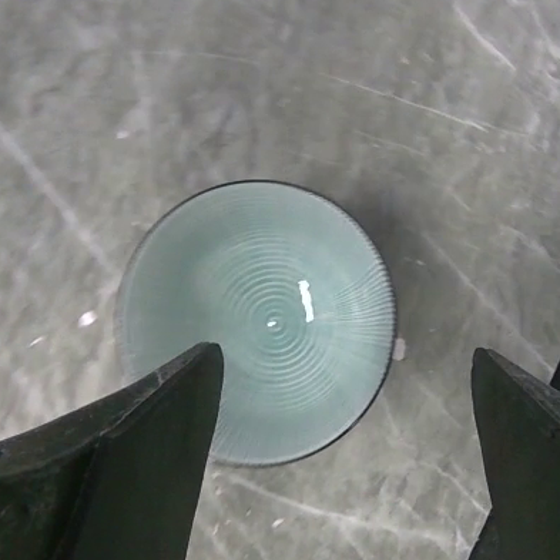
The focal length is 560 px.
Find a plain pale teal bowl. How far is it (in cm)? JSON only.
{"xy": [258, 268], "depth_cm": 27.2}
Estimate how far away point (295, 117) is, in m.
0.285
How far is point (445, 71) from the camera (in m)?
0.280
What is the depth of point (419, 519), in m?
0.266
